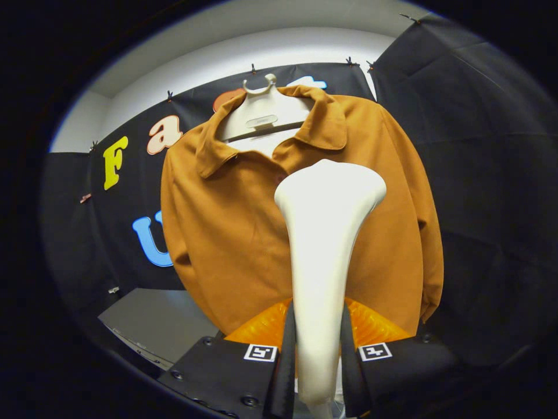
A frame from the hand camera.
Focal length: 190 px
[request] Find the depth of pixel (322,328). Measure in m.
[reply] 0.094m
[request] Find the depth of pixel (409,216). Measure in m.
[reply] 0.218m
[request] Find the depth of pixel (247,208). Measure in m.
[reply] 0.255m
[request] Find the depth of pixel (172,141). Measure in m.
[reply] 0.818m
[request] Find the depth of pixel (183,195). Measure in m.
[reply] 0.277m
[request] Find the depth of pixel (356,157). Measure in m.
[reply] 0.226m
